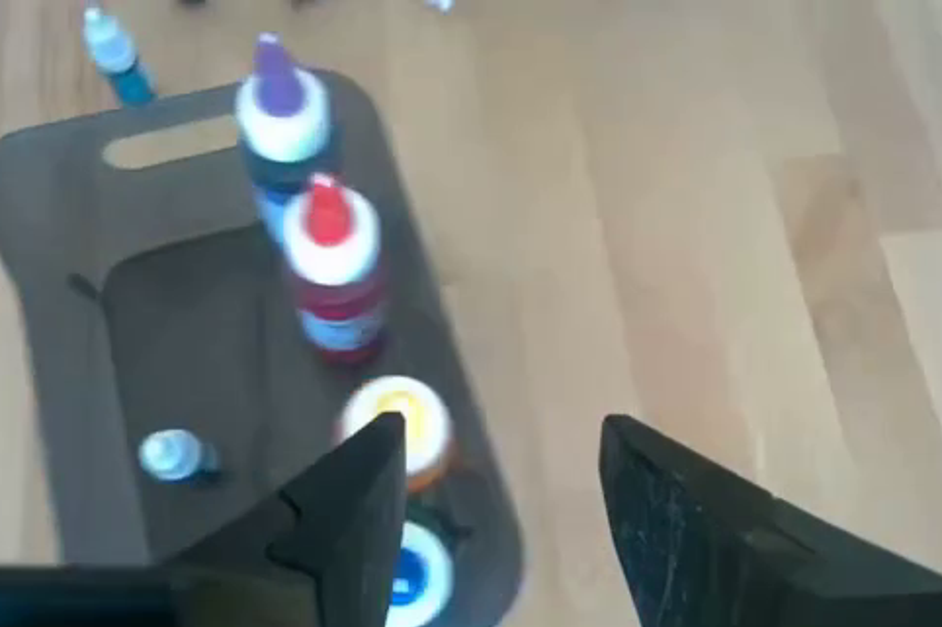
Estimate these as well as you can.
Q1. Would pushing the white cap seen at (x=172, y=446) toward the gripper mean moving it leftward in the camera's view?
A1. no

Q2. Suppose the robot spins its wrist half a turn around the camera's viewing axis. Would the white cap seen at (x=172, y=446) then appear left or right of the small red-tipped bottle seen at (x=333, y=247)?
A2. right

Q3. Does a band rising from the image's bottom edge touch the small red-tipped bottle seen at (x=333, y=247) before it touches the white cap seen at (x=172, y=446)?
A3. no

